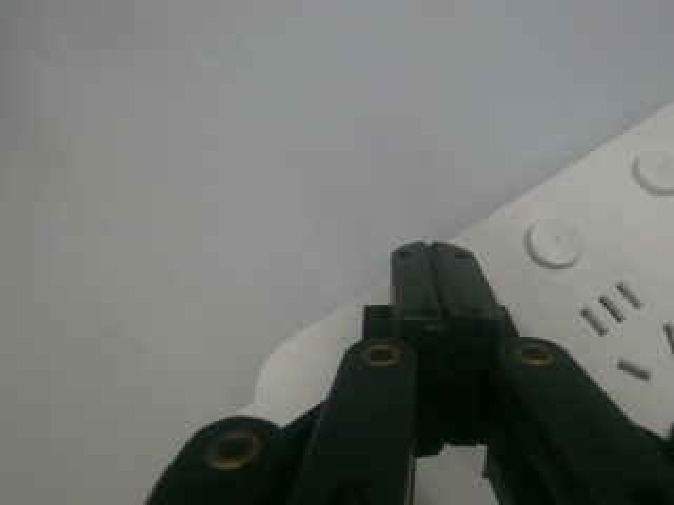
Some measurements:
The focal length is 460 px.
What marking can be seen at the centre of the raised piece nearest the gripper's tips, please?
A tiny dark dot

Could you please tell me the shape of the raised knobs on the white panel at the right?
Round, like short discs

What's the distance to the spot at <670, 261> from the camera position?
11.4 cm

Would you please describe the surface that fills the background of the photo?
It is a plain, pale grey surface.

